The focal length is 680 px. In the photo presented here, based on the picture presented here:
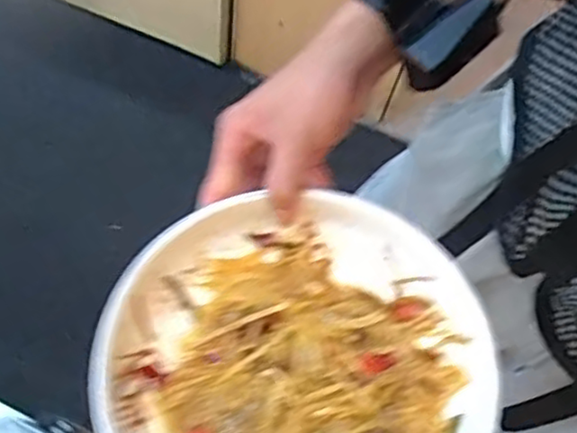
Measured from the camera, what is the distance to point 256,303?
48.7 cm

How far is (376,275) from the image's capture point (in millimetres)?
491

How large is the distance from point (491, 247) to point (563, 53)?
0.159 metres

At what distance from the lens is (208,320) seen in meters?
0.479

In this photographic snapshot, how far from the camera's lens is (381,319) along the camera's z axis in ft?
1.580

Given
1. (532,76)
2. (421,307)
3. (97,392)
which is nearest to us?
(97,392)

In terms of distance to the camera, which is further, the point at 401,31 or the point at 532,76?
the point at 532,76

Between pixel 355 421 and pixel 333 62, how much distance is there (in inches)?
9.40

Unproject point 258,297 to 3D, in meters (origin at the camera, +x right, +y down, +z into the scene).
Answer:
(-0.022, 0.059, 0.488)

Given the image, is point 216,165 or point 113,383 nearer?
point 113,383

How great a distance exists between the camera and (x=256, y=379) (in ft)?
1.509

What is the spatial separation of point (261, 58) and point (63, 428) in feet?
4.368

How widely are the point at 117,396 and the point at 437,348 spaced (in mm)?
219

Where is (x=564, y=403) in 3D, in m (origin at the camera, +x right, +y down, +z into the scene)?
(0.235, 0.161, 0.593)

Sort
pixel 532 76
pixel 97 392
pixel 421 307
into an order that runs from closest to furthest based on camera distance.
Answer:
pixel 97 392 < pixel 421 307 < pixel 532 76

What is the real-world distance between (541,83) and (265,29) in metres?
1.202

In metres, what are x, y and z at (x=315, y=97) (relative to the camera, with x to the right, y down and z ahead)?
(0.017, -0.078, 0.466)

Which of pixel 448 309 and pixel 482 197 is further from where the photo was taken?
pixel 482 197

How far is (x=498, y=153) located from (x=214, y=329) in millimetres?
275

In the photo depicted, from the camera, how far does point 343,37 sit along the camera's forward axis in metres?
0.467

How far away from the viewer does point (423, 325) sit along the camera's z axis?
47.5 cm

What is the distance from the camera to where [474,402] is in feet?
1.416

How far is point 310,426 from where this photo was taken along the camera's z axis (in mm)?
443
